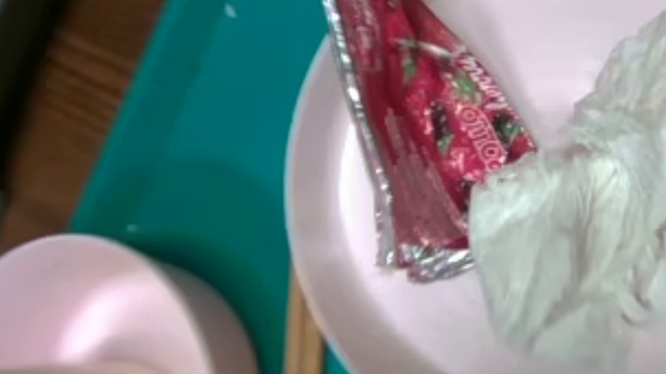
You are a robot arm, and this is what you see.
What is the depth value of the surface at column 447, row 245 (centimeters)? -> 23.1 cm.
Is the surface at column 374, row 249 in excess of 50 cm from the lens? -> No.
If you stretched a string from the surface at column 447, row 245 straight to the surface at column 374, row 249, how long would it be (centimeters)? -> 3.4 cm.
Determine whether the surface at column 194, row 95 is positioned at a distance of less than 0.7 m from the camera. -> Yes.
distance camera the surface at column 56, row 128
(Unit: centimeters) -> 33.5 cm.
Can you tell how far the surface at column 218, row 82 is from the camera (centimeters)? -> 29.9 cm.
